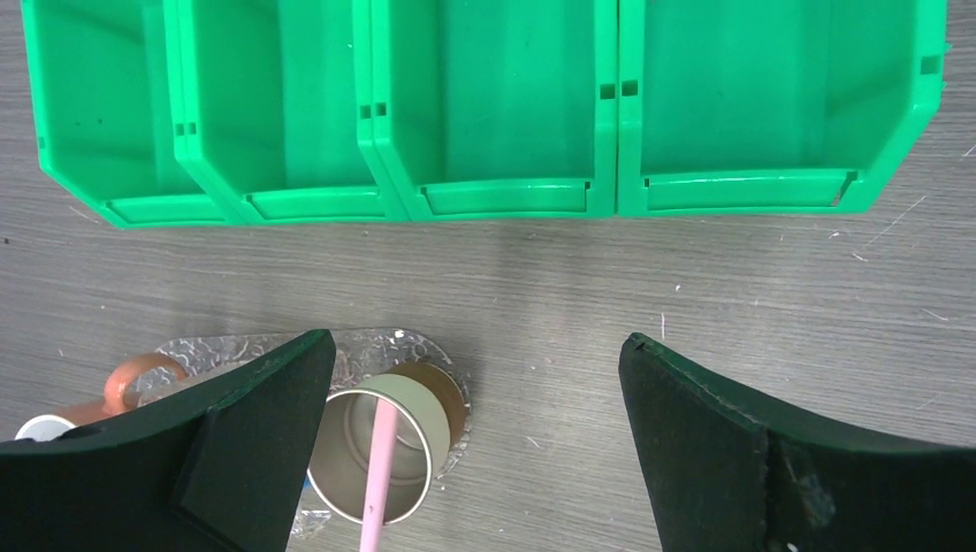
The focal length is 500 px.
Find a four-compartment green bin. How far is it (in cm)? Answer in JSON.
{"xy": [235, 112], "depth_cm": 30.8}
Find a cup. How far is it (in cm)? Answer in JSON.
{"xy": [418, 388], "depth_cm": 29.0}
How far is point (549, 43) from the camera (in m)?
0.302
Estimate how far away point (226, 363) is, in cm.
38.5
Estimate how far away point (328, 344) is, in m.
0.149
